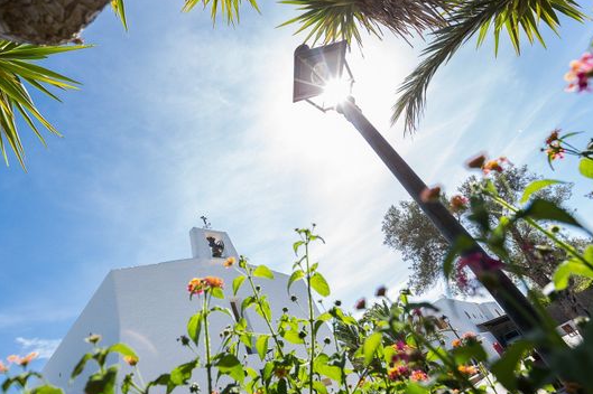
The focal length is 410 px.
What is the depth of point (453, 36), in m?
3.173
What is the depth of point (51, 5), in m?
1.318
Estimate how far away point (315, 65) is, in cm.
271.4
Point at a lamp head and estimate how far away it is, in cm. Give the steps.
Position in the image: (322, 75)
Edge pixels: (320, 47), (325, 110)
Span in the image = √((325 − 320)² + (110 − 47)²) = 63 px
True span ≈ 41.7 cm
Depth = focal length × true span ÷ span in the image = 410 × 41.7 ÷ 63 = 271.4 cm
